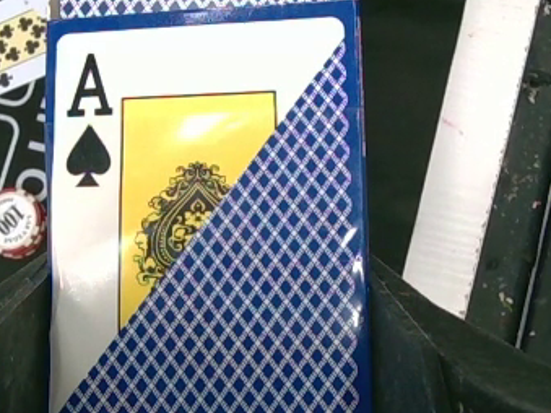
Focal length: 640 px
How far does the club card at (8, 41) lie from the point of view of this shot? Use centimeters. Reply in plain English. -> The club card at (8, 41) has a depth from the camera of 40.2 centimeters.
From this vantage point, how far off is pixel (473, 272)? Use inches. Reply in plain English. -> In this image, the depth of pixel (473, 272) is roughly 13.8 inches.
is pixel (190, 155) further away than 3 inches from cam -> yes
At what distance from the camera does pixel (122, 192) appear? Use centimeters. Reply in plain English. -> The distance from the camera to pixel (122, 192) is 12.4 centimeters.
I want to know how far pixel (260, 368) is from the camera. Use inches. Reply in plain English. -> Relative to the camera, pixel (260, 368) sits at a depth of 4.8 inches.
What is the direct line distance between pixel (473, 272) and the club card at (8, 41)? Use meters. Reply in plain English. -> The club card at (8, 41) lies at a distance from pixel (473, 272) of about 0.319 meters.
